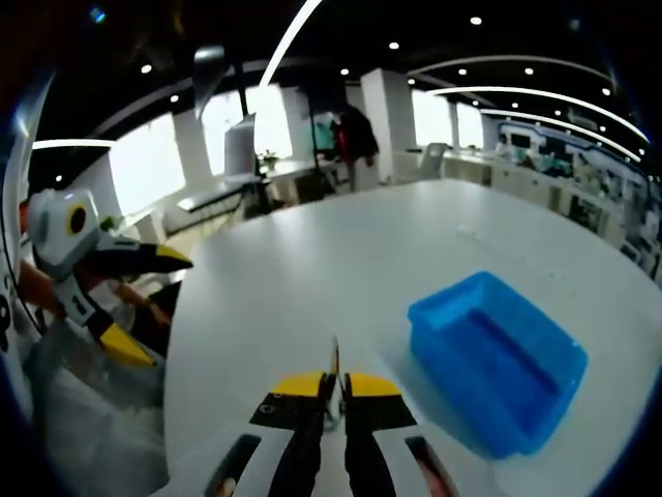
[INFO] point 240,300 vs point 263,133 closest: Point 240,300
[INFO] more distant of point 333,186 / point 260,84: Point 260,84
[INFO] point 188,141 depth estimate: 3.08 metres
